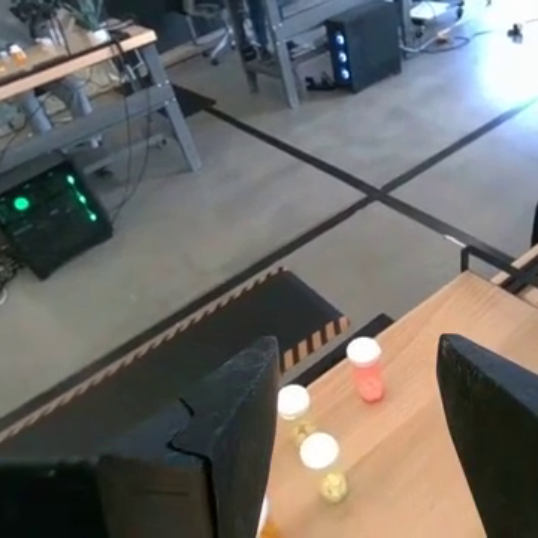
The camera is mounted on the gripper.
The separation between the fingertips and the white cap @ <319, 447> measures 25 cm.
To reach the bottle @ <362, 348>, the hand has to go right.
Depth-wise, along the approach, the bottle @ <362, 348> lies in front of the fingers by 26 cm.
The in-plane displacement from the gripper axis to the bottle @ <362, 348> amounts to 3 cm to the right and 14 cm down.
